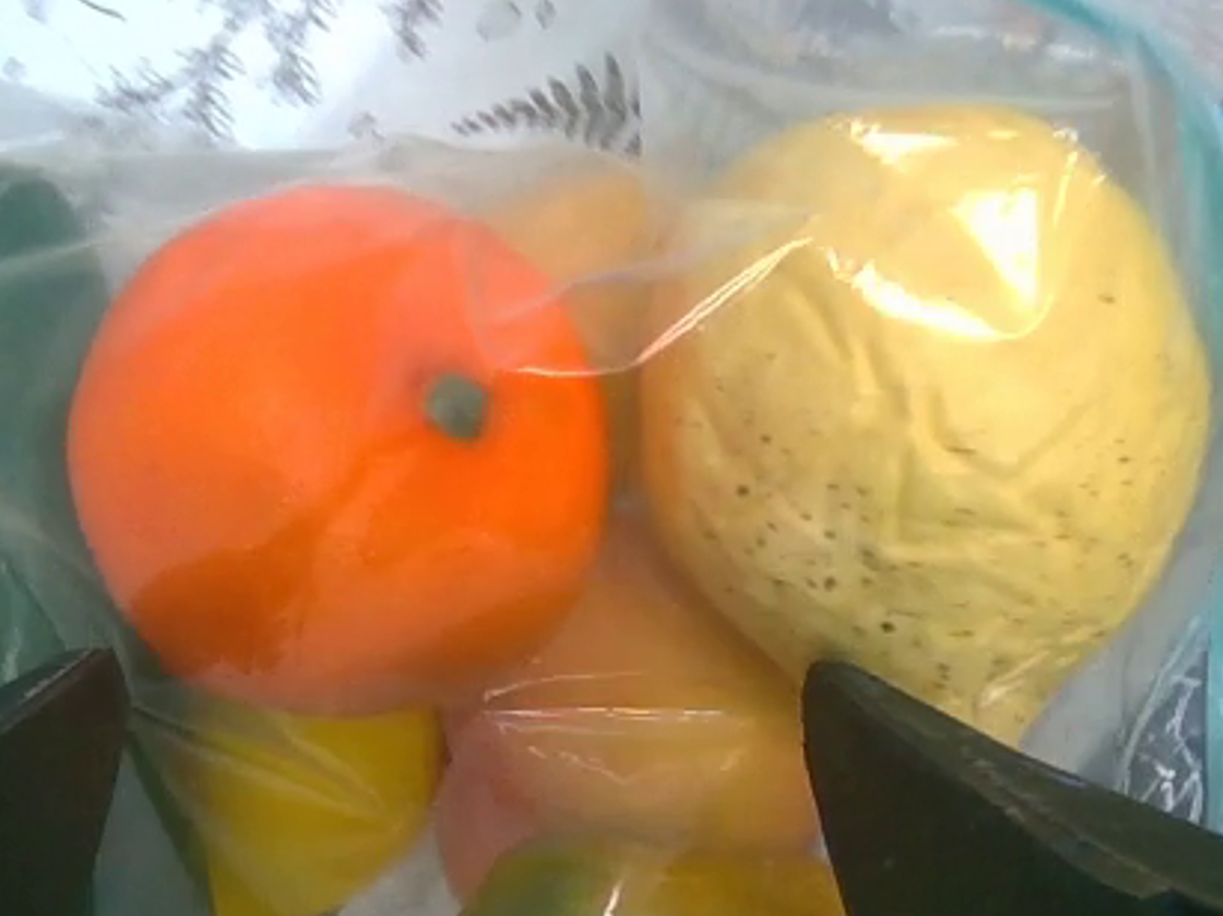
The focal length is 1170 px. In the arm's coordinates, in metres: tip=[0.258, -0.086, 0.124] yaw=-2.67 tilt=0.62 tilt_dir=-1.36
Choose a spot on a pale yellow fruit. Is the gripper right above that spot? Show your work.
Pale yellow fruit: at (926, 441)
Going straight down, the gripper lands at: (376, 486)
Error right in the image ≈ 0.053 m
Error up in the image ≈ 0.033 m
Image right, in the arm's axes = (cos(yaw), sin(yaw)) = (cos(-2.67), sin(-2.67)) = (-0.891, -0.454)
Image up, in the arm's axes = (-sin(yaw), cos(yaw)) = (0.454, -0.891)
Move = error right × image right + error up × image up = 0.053 × (-0.891, -0.454) + 0.033 × (0.454, -0.891) = (-0.032, -0.053) m
Target = tip + move = (0.258, -0.086) + (-0.032, -0.053) = (0.226, -0.139) m
Distance to move = √((-0.032)² + (-0.053)²) = 0.062 m
Lined up (within 0.02 m)? 0.062 ≥ 0.02, so no
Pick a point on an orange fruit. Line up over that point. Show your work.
Orange fruit: at (325, 441)
Going straight down, the gripper lands at: (376, 486)
Error right in the image ≈ -0.015 m
Error up in the image ≈ 0.031 m
Image right, in the arm's axes = (cos(yaw), sin(yaw)) = (cos(-2.67), sin(-2.67)) = (-0.891, -0.454)
Image up, in the arm's axes = (-sin(yaw), cos(yaw)) = (0.454, -0.891)
Move = error right × image right + error up × image up = -0.015 × (-0.891, -0.454) + 0.031 × (0.454, -0.891) = (0.027, -0.021) m
Target = tip + move = (0.258, -0.086) + (0.027, -0.021) = (0.285, -0.107) m
Distance to move = √(0.027² + (-0.021)²) = 0.034 m
Lined up before moving (within 0.02 m)? 0.034 ≥ 0.02, so no
